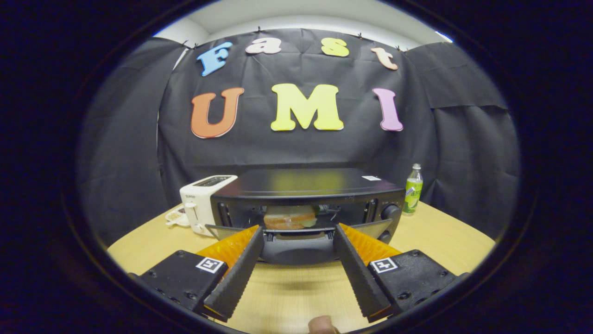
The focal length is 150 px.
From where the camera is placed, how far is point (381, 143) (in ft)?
2.28

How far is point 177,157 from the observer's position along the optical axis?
0.61 metres

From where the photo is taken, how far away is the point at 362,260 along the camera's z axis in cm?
7.8

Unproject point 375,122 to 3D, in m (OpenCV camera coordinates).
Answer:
(0.392, -0.304, 0.683)

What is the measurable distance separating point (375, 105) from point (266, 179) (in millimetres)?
748

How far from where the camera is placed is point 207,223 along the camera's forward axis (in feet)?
1.03

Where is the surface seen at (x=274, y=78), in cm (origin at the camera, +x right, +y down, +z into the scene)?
(-14.2, -58.7, 66.4)

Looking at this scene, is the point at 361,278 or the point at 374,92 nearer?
the point at 361,278

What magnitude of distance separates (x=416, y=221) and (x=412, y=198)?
0.315 feet

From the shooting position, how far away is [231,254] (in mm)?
87

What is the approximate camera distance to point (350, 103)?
0.69 meters

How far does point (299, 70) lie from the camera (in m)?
0.67

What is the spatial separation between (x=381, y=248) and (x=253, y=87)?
865 mm

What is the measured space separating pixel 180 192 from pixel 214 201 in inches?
8.10

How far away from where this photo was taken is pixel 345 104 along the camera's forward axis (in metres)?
0.69

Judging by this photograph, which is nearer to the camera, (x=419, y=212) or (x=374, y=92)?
(x=419, y=212)

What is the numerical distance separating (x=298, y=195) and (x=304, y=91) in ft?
2.30

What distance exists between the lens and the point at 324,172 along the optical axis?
37.4 centimetres

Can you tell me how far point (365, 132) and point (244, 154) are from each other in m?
0.60

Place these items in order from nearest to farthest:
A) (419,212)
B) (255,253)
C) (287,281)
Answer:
(255,253) → (287,281) → (419,212)

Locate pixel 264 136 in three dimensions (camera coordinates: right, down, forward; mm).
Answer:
(-162, -191, 663)

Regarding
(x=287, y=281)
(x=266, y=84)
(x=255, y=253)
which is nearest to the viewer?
(x=255, y=253)

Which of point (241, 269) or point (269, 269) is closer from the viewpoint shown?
point (241, 269)
